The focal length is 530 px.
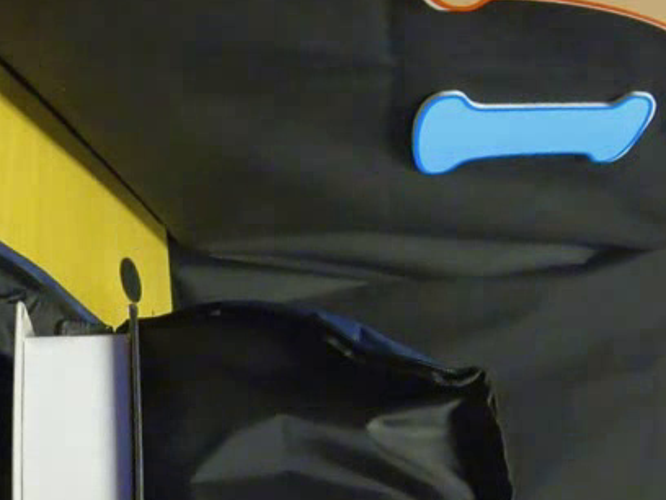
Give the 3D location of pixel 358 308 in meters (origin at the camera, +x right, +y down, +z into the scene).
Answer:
(0.044, 0.106, 0.883)

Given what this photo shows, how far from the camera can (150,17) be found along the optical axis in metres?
0.308

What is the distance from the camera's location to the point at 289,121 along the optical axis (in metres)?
0.464

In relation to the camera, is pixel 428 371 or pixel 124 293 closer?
pixel 428 371

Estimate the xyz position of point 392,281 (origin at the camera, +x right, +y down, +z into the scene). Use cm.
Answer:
(10.4, 5.7, 90.1)

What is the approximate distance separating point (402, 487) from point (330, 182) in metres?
0.415

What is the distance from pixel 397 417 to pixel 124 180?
40.4 cm

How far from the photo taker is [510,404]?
38.02 inches

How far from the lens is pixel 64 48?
1.030 ft

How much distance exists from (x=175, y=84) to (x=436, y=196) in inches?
14.74

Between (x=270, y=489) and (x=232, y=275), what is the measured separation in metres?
0.588

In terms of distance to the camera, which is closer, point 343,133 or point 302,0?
point 302,0

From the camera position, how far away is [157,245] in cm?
64.4

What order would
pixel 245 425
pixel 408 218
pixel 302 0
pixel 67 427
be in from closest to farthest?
pixel 67 427 → pixel 245 425 → pixel 302 0 → pixel 408 218

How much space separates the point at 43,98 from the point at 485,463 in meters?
0.461

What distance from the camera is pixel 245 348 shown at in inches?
10.95

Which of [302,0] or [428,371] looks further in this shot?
[302,0]

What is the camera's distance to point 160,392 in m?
0.250

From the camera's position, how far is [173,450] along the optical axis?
220 mm

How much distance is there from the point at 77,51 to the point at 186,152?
0.574 feet

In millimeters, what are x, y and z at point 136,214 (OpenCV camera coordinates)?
(-230, -51, 590)

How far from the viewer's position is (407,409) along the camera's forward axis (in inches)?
9.77

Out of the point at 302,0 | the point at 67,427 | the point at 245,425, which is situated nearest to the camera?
the point at 67,427
